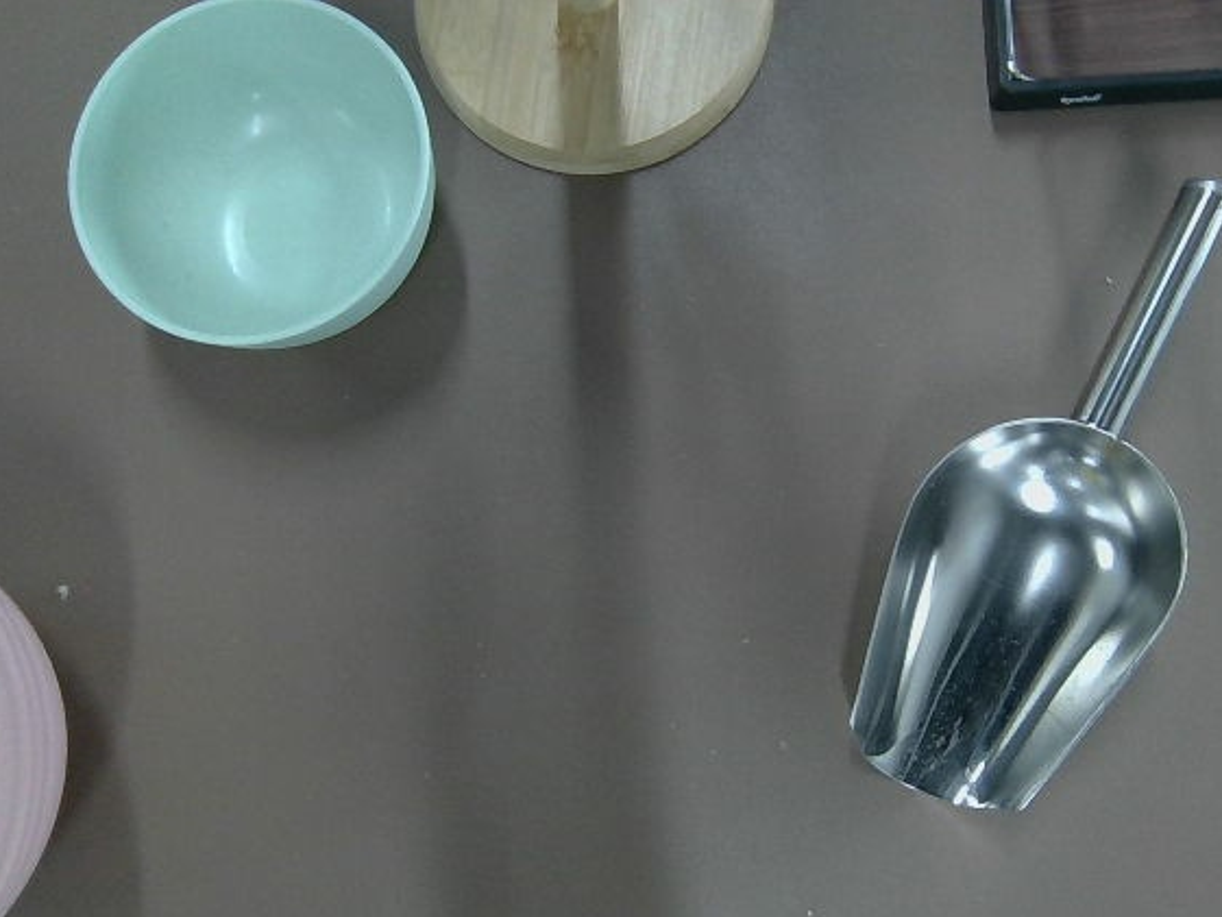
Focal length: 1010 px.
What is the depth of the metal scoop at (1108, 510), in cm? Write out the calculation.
True size ≈ 8.4 cm
Opposite edges: (977, 434), (1186, 555)
Size in pixels = √((1186 − 977)² + (555 − 434)²) = 241 px
Distance from the camera = focal length × true size ÷ size in pixels = 1010 × 8.4 ÷ 241 = 35.2 cm
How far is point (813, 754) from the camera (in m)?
0.393
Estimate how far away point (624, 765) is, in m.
0.396
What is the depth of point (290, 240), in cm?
41.8
